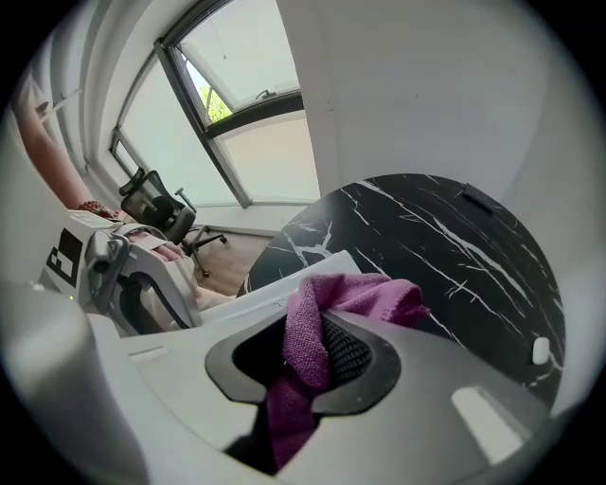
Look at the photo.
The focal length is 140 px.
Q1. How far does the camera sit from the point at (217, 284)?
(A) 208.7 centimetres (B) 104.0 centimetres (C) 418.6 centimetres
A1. B

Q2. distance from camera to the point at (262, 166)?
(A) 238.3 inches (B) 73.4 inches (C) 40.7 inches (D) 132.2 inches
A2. C

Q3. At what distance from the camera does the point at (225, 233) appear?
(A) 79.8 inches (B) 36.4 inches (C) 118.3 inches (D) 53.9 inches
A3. D

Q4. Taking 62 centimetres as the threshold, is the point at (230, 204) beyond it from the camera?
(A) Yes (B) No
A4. A

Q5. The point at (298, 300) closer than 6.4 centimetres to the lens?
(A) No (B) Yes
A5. A

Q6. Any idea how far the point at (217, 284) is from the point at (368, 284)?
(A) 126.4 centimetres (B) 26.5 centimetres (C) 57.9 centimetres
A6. A

